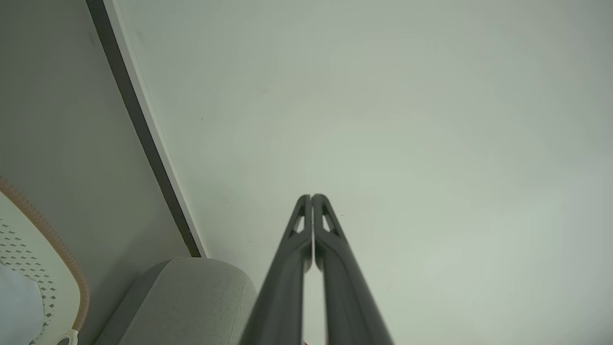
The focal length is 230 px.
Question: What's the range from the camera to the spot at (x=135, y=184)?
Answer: roughly 65.9 centimetres

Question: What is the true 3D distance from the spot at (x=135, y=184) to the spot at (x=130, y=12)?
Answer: roughly 42.7 centimetres

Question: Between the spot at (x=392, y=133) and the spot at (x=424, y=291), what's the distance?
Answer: roughly 81.7 centimetres

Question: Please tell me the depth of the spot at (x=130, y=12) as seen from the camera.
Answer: roughly 49.0 centimetres

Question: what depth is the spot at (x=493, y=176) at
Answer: roughly 69.5 centimetres

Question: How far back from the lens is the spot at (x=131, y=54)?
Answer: roughly 53.3 centimetres

